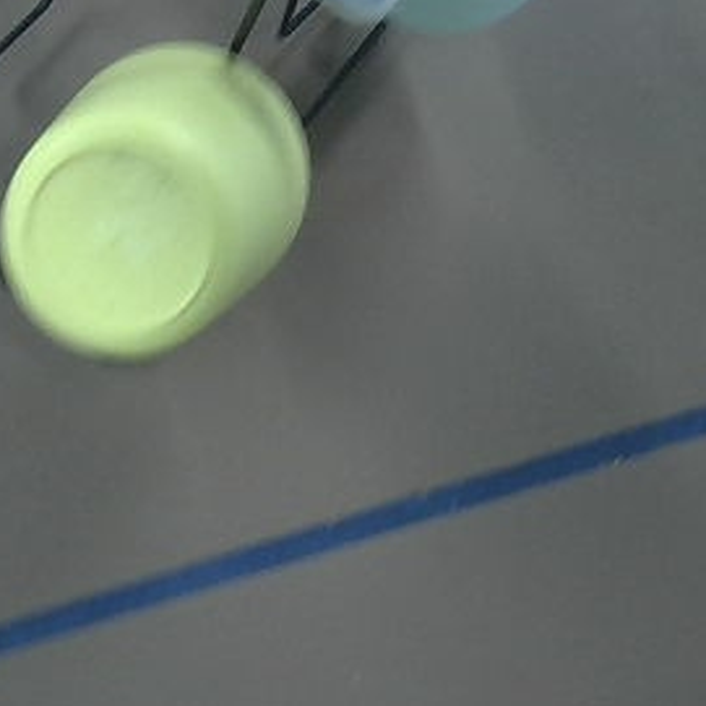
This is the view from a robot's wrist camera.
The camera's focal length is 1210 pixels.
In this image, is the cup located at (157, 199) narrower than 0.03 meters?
No
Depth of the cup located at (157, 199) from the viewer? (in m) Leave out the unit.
0.285
